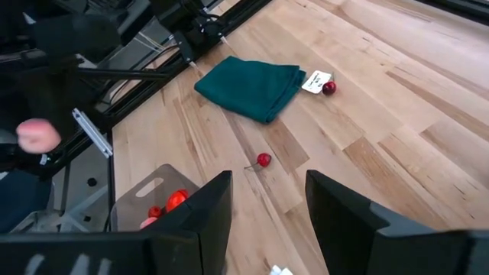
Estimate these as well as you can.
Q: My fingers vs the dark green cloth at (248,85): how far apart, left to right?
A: I'd say 13 mm to the left.
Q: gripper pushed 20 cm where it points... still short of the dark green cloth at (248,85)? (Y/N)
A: Y.
